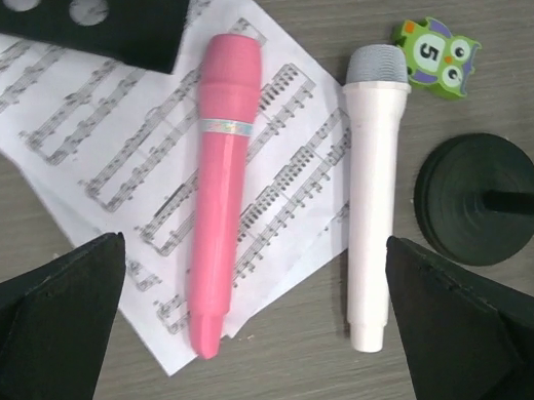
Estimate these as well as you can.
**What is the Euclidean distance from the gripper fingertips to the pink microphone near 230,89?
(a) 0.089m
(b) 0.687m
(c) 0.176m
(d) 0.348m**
(c) 0.176m

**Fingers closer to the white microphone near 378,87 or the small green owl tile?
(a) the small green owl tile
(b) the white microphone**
(b) the white microphone

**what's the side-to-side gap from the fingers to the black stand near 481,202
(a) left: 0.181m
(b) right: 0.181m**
(b) right: 0.181m

